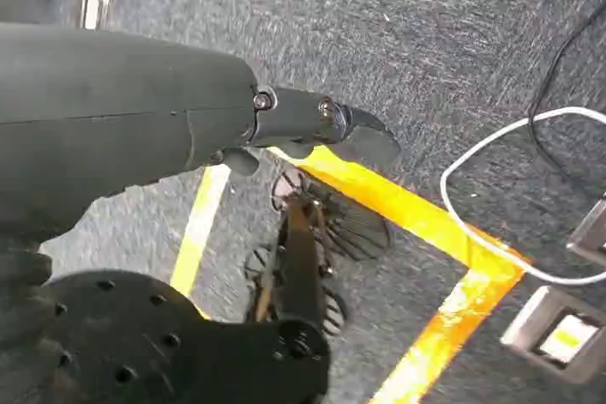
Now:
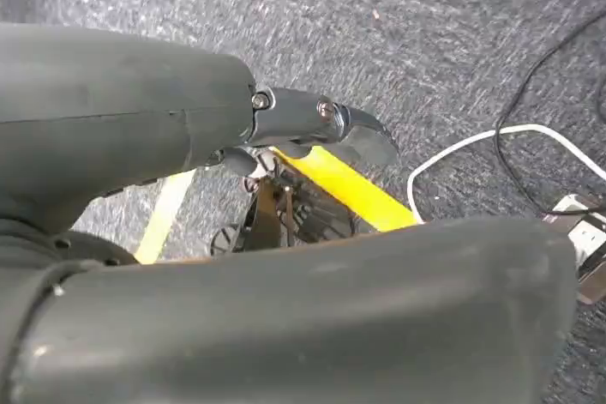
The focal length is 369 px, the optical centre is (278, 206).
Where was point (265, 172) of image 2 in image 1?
[291, 189]
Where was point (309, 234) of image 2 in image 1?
[344, 247]
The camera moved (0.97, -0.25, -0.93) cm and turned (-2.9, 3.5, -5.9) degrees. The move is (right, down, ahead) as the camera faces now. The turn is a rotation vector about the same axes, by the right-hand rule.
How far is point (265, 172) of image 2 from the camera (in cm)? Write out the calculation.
Match in image 1: (291, 189)
Lens distortion: small
Without the rotation = (291, 189) rotated by (2.9, -3.5, 5.9) degrees = (271, 171)
Shift in x = 271 - 265 = 6 px, too small to triangulate
Depth by eye ~ 57.5 cm
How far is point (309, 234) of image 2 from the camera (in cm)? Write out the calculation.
Match in image 1: (344, 247)
Lens distortion: small
Without the rotation = (344, 247) rotated by (2.9, -3.5, 5.9) degrees = (317, 233)
Shift in x = 317 - 309 = 8 px, too small to triangulate
Depth by eye ~ 55.0 cm
